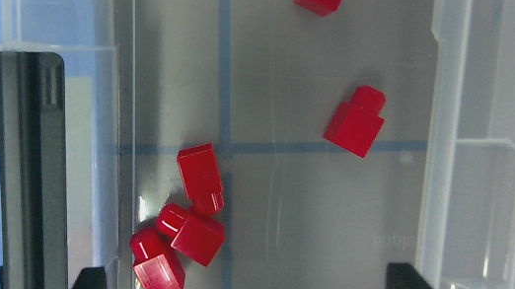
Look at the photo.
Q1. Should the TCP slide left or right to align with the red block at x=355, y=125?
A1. Right.

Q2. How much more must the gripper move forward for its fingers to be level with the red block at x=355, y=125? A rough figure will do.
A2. Around 217 millimeters.

